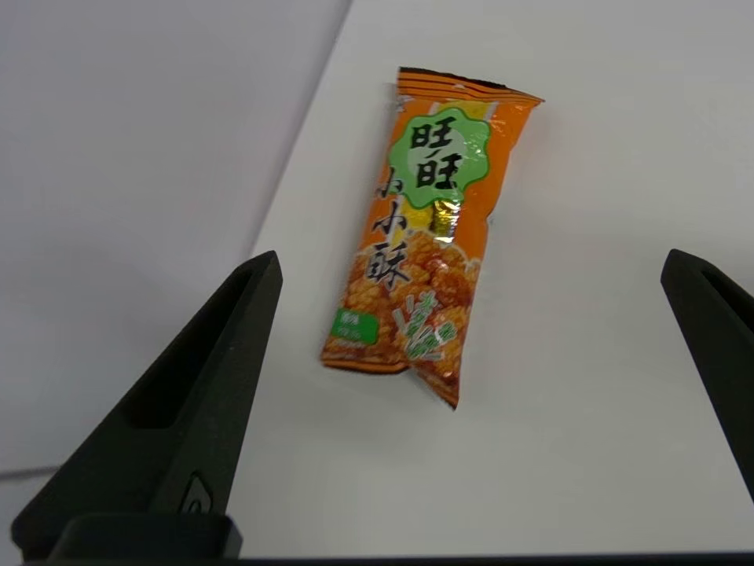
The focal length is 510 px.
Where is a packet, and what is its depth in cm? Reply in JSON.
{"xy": [399, 325], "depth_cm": 30.0}
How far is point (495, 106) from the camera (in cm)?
32.3
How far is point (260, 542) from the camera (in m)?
0.340
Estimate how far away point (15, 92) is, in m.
0.514
